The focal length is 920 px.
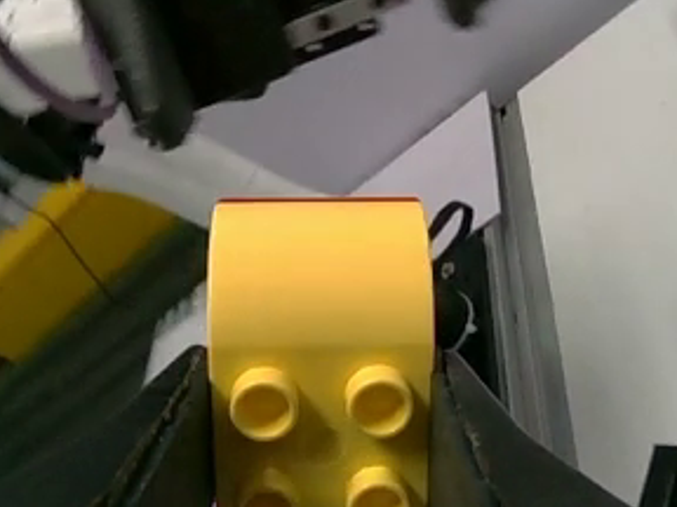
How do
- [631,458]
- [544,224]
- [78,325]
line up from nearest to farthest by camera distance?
[631,458] → [544,224] → [78,325]

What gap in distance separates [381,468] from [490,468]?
1.57 inches

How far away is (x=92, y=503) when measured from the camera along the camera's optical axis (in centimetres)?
8.4

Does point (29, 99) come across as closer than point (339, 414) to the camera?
No

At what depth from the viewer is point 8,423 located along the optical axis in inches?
165.61

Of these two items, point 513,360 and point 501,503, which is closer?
point 501,503

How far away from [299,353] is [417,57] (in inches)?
33.30

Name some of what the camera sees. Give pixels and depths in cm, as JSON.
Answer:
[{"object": "red-and-yellow brick", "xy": [316, 308], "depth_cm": 12.9}]

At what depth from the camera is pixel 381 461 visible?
0.131 meters

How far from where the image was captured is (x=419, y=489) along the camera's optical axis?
133 millimetres

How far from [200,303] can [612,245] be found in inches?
27.18

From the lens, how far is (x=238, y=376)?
129 mm

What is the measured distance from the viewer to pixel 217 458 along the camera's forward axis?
131 millimetres

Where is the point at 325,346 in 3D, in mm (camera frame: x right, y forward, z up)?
(-2, 128, -13)

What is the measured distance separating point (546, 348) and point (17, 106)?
1.350 ft

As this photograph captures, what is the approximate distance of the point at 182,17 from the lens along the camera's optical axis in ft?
1.030

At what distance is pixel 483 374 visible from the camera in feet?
2.379

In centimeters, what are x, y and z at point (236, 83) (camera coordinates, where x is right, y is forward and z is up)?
(-3.5, 32.1, 5.9)
